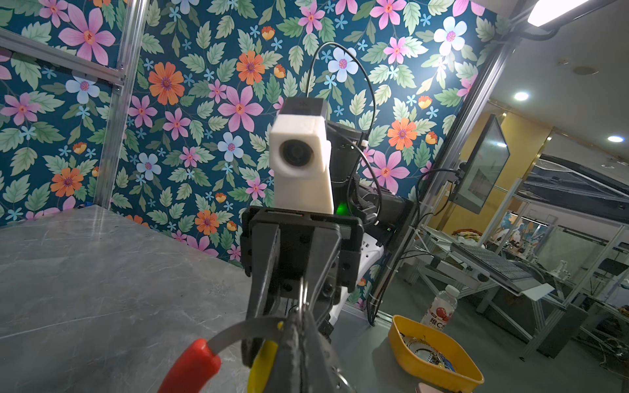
Question: Who's farther from the camera here, the surface at x=314, y=281 or the surface at x=350, y=49? Return JSON.
Answer: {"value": "surface at x=350, y=49"}

Question: At what distance from the camera does the surface at x=362, y=305 appear, in cm? Return JSON.
Answer: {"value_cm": 78.2}

Question: Which is the more faraway one, the surface at x=153, y=76 or the surface at x=285, y=349? Return JSON.
Answer: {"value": "surface at x=153, y=76"}

Question: Report the depth value at the surface at x=182, y=240. (in cm) Return JSON.
Answer: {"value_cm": 80.1}

